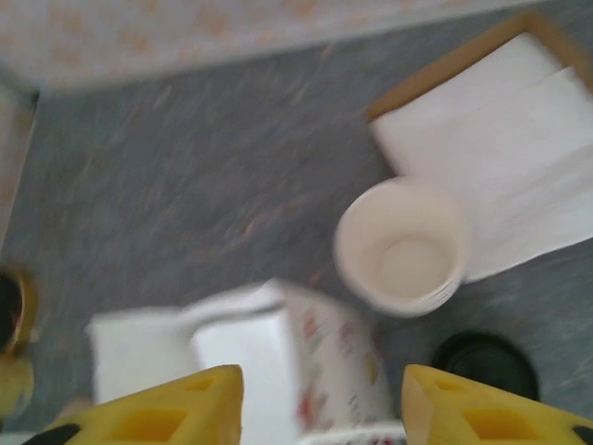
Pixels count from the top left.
(1) How far forward of the tool tip is the white napkin @ (539, 162), along the tool axis?
Solution: roughly 0.325 metres
(2) Figure out whether the white napkin @ (539, 162) lies left or right of the hand.
Solution: right
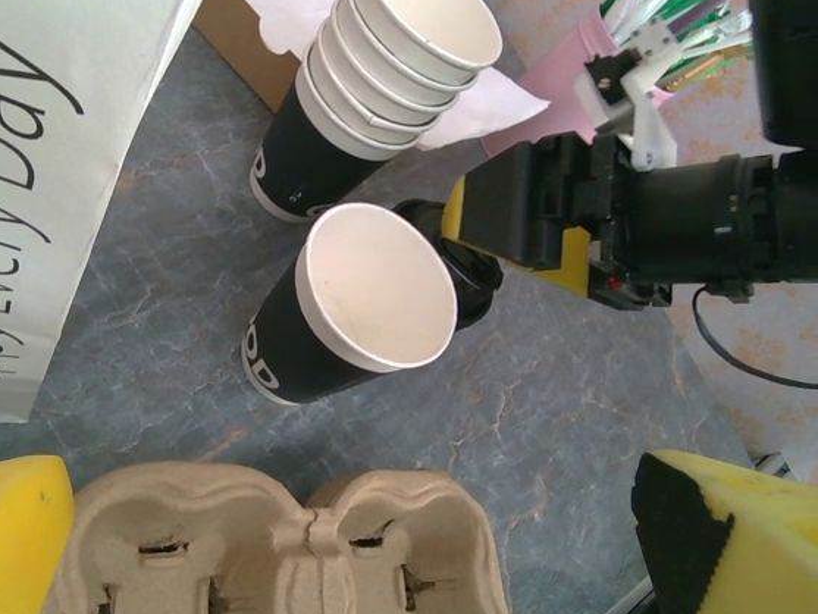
(3) How far forward of the tool tip is the white paper bag @ (30, 31), along the tool axis?
Solution: roughly 0.028 metres
(4) Figure out whether the brown pulp cup carrier @ (174, 539) lies left or right of the hand.
Solution: left
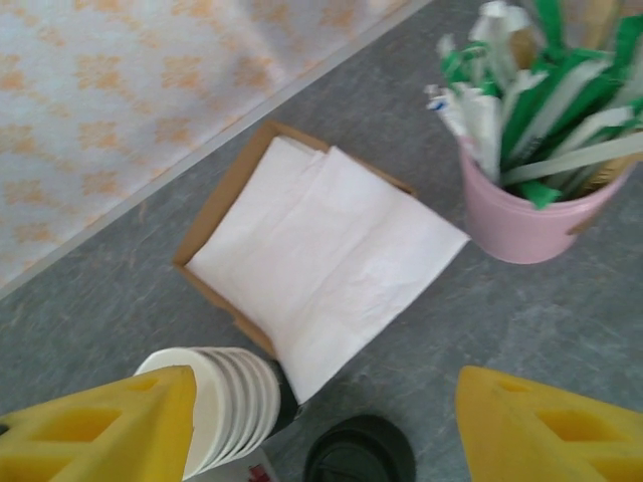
(5) How far forward of the tool tip is the brown cardboard carrier @ (231, 186), along the tool axis?
Solution: roughly 0.398 metres
(6) Figure out whether the lid @ (365, 449) lies left or right of the hand.
Solution: right
